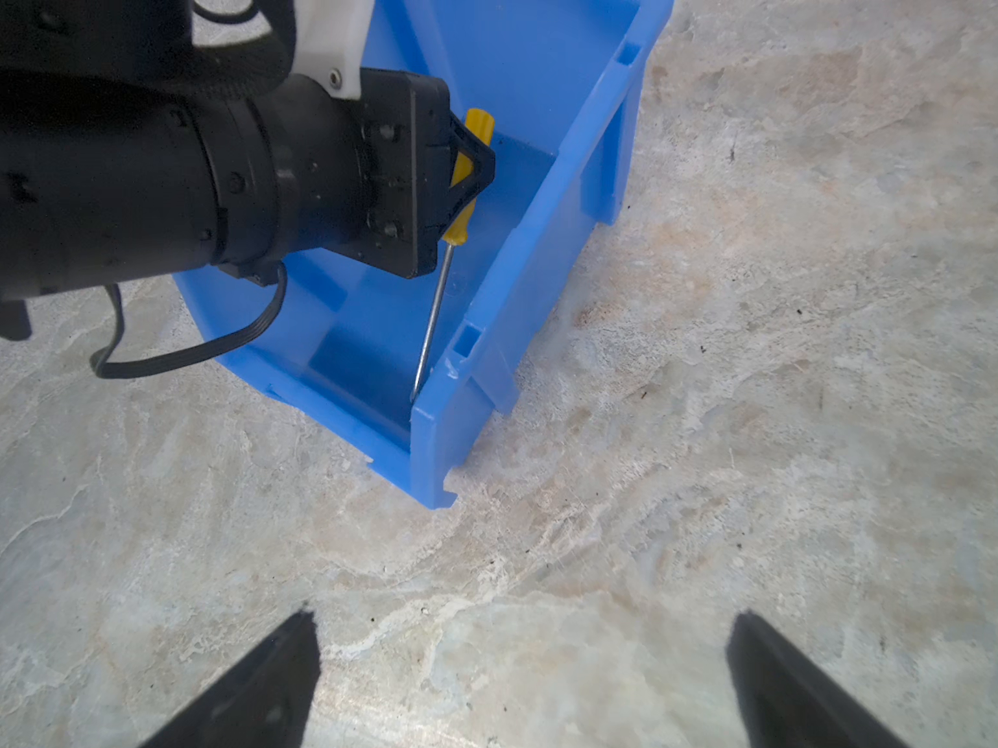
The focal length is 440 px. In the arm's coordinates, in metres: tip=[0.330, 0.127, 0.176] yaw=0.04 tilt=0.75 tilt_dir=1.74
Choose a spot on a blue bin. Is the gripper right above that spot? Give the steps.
Blue bin: at (542, 63)
Going straight down, the gripper lands at: (559, 560)
Gap right in the image ≈ 0.001 m
Gap up in the image ≈ 0.252 m
Image right, in the arm's axes = (cos(yaw), sin(yaw)) = (cos(0.04), sin(0.04)) = (0.999, 0.040)
Image up, in the arm's axes = (-sin(yaw), cos(yaw)) = (-0.040, 0.999)
Move = gap right × image right + gap up × image up = 0.001 × (0.999, 0.040) + 0.252 × (-0.040, 0.999) = (-0.009, 0.252) m
Target = tip + move = (0.330, 0.127) + (-0.009, 0.252) = (0.321, 0.379) m
Length of the move = √((-0.009)² + 0.252²) = 0.252 m
Lined up (within 0.02 m)? 0.252 ≥ 0.02, so no
